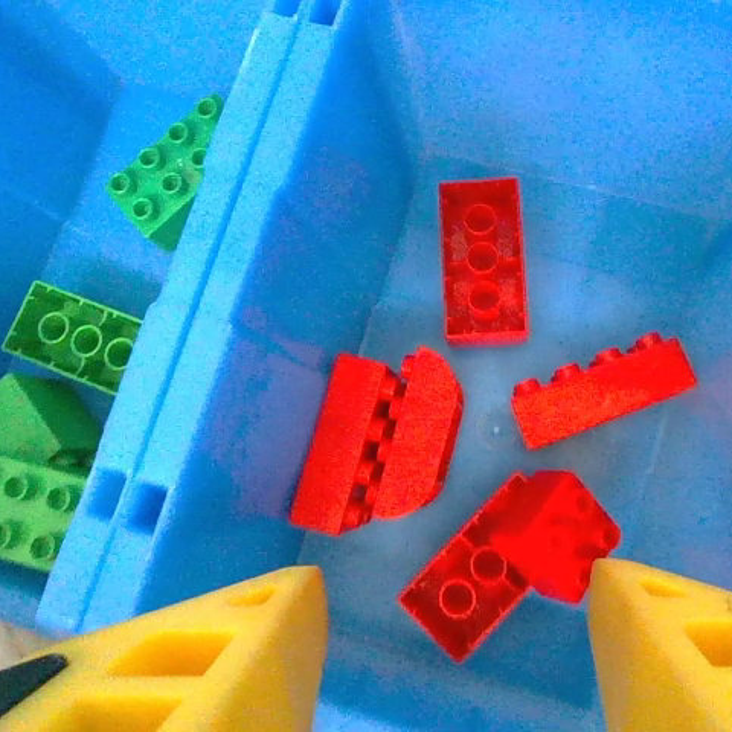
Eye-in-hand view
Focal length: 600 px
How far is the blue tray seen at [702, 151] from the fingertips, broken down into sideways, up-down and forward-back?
right by 8.6 centimeters / up by 5.2 centimeters / forward by 14.8 centimeters
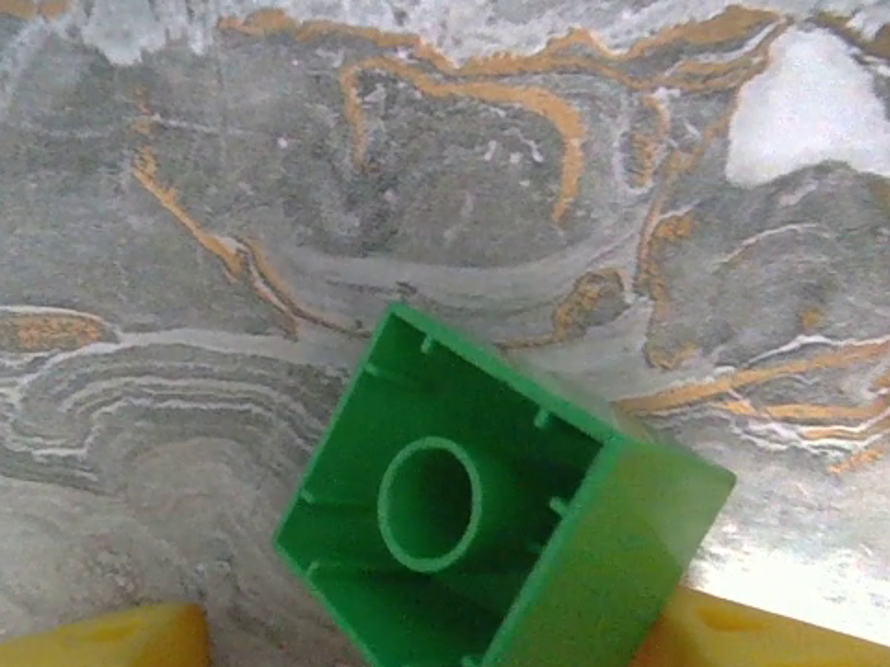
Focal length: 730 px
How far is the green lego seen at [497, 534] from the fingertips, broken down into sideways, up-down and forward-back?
right by 0.8 centimeters / up by 2.4 centimeters / back by 1.1 centimeters
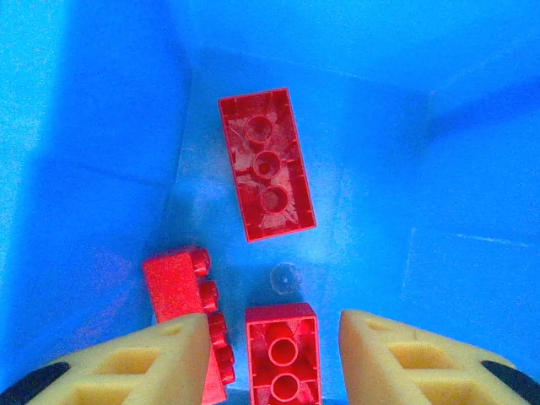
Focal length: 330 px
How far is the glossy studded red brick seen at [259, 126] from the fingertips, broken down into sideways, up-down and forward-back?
left by 0.6 centimeters / up by 4.0 centimeters / forward by 7.9 centimeters
